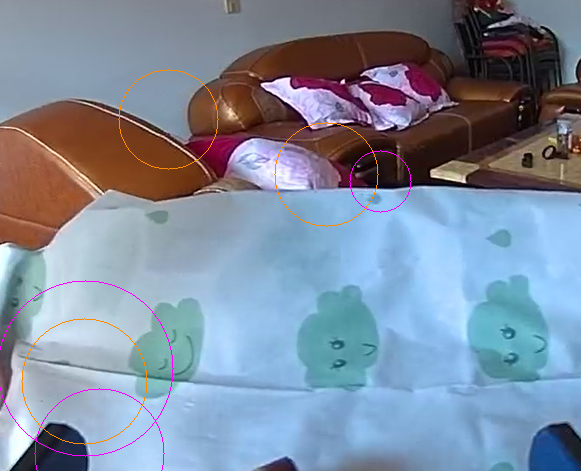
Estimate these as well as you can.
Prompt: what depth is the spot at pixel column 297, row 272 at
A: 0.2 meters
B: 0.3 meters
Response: B

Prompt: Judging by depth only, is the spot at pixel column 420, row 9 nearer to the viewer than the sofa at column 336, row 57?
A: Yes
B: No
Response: B

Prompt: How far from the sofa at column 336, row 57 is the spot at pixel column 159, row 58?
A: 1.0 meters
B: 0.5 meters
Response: A

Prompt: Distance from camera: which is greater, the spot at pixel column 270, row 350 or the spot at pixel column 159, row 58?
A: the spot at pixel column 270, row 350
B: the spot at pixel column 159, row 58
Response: B

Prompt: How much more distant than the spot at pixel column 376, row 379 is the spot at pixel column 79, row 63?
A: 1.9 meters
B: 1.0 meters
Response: A

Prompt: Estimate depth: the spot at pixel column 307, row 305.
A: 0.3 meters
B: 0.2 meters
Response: A

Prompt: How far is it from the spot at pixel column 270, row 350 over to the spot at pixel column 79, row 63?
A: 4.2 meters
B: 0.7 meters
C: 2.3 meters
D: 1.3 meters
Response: C

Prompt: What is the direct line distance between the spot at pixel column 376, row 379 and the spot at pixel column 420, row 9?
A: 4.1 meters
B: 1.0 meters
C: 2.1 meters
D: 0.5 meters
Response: A

